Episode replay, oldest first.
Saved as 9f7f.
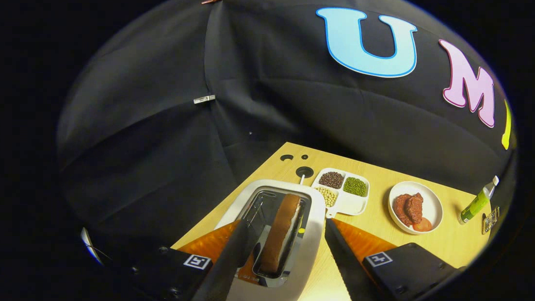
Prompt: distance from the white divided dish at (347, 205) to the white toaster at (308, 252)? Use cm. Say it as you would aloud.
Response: Twenty-six centimetres

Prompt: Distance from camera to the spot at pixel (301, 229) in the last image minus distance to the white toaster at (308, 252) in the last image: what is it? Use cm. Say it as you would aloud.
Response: Three centimetres

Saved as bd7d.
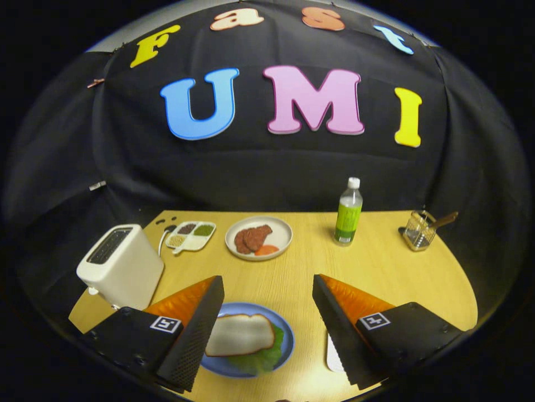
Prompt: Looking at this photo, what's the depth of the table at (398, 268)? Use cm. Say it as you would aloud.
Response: Thirty-six centimetres

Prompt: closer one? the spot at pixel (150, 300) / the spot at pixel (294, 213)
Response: The spot at pixel (150, 300)

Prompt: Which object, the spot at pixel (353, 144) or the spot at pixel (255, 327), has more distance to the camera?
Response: The spot at pixel (353, 144)

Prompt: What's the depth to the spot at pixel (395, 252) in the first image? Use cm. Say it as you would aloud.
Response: Five centimetres

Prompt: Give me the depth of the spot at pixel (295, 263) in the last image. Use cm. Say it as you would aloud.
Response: Forty-five centimetres

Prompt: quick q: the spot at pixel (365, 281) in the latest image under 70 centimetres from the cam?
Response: Yep

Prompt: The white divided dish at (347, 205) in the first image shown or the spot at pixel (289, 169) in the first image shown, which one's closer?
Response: The white divided dish at (347, 205) in the first image shown

